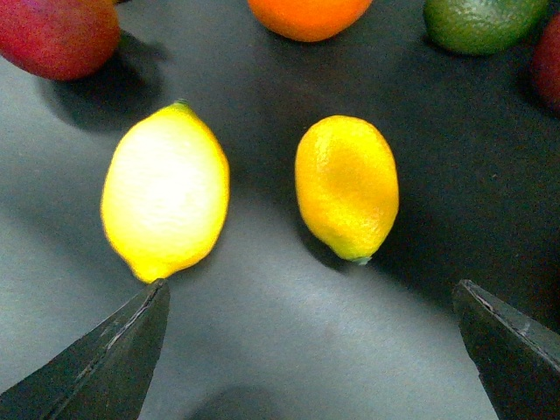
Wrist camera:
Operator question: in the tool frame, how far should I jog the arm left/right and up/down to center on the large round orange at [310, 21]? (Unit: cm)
Go 1.1 cm to the right and 6.6 cm up.
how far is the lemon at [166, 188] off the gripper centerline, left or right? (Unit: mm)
My estimate is 59 mm to the left.
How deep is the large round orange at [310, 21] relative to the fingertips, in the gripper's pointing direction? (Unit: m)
0.180 m along the approach axis.
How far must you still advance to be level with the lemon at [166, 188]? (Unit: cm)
6.7 cm forward.
